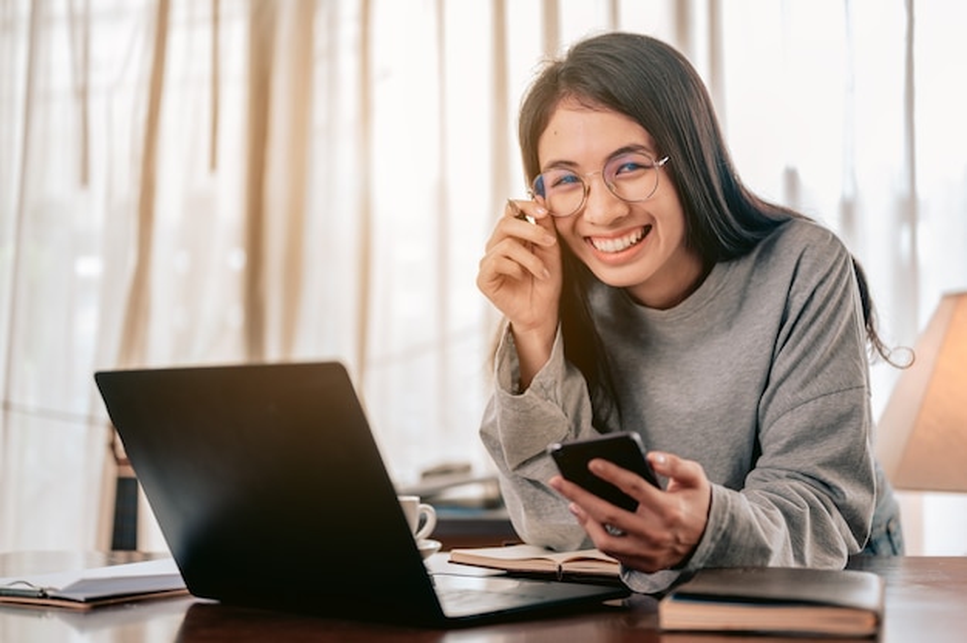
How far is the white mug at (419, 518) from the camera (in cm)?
118.5
